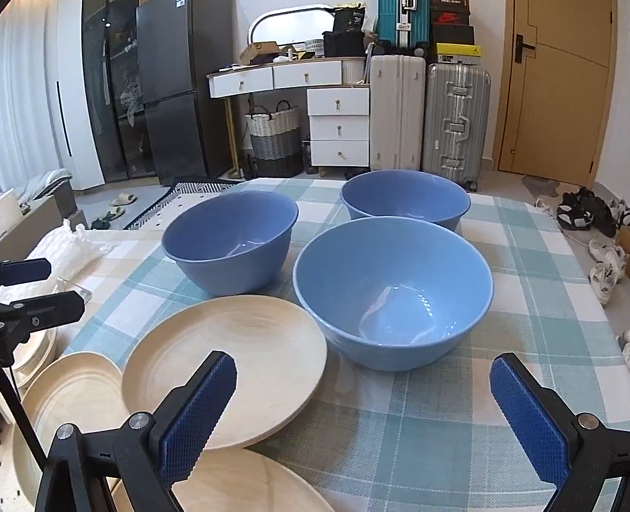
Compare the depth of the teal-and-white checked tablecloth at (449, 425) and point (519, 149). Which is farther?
Point (519, 149) is further.

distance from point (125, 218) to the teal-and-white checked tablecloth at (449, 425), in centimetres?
About 230.1 cm apart.

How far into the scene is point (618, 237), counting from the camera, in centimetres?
Approximately 110.2 cm.

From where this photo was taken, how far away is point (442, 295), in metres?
It's 0.332 m away.

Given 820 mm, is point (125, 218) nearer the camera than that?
No

